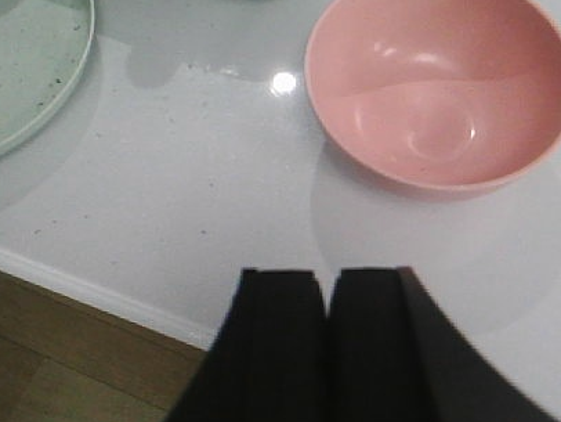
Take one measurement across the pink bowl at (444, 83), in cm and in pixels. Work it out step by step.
Actual size ~ 13.2 cm
Opposite edges: (319, 18), (560, 138)
Apparent size = sqrt((560 - 319)**2 + (138 - 18)**2) = 269 px
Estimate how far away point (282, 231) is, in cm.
35.5
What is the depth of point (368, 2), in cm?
37.0
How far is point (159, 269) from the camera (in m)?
0.34
